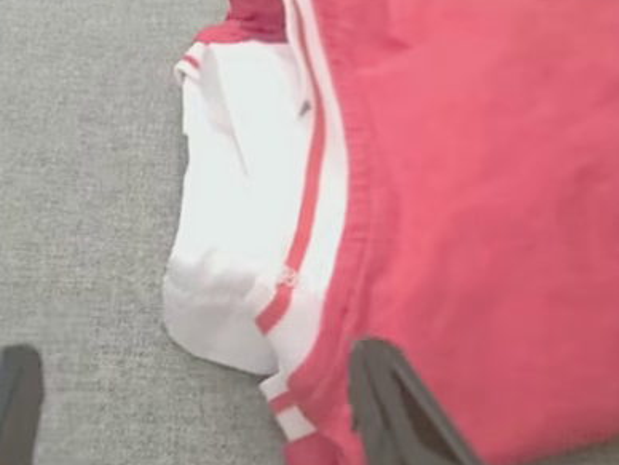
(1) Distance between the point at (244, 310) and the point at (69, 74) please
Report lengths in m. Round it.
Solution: 0.13 m
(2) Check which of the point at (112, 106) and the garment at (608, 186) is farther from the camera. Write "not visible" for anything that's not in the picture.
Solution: The point at (112, 106)
